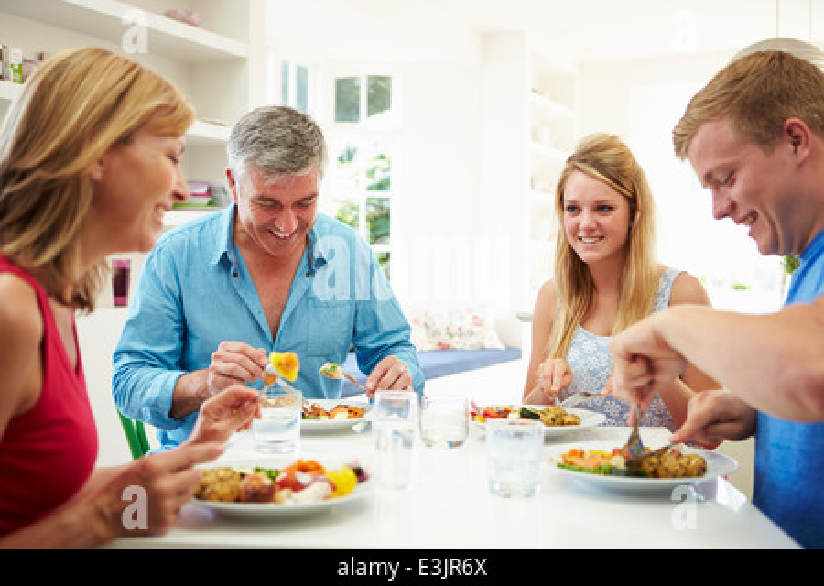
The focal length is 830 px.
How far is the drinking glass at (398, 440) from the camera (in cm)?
125.7
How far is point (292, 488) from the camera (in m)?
1.07
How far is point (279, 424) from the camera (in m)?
1.45
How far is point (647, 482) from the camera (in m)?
1.22
